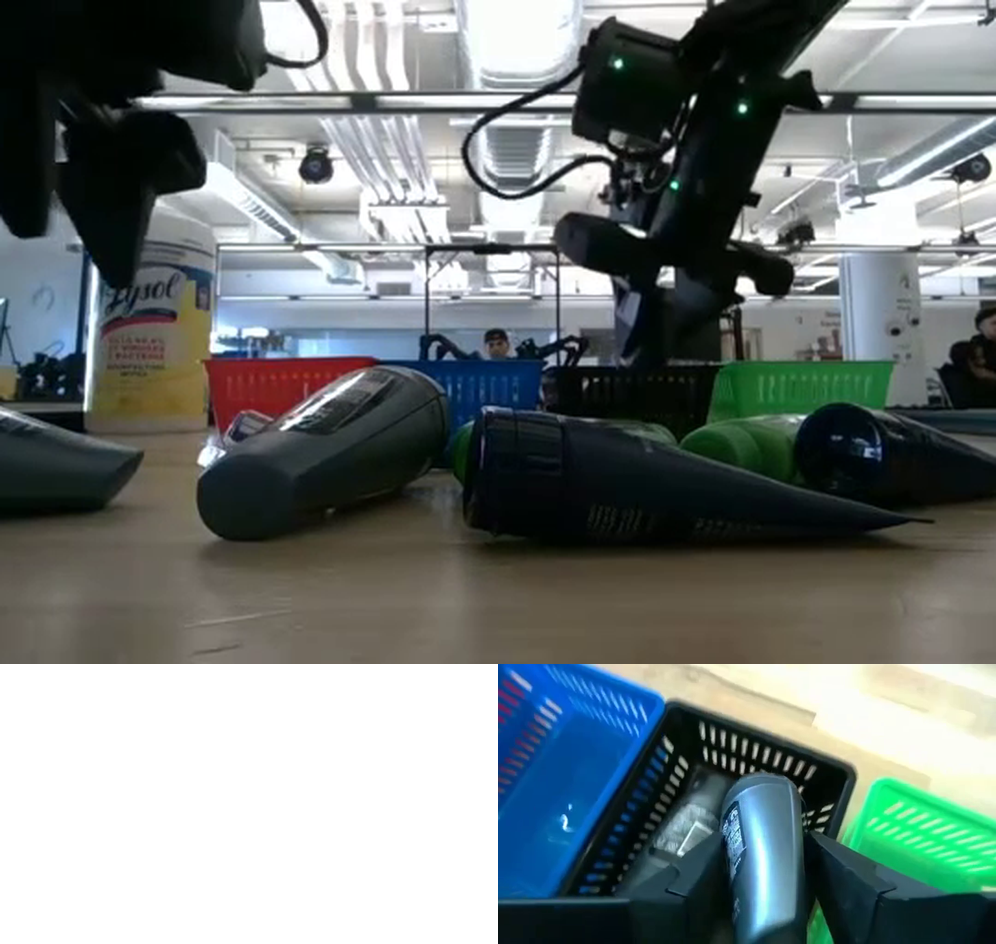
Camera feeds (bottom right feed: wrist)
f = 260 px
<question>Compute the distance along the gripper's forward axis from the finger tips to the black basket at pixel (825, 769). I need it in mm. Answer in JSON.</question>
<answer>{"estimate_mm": 37}</answer>
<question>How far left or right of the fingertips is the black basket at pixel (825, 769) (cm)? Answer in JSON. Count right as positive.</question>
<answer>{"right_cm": 3.1}</answer>
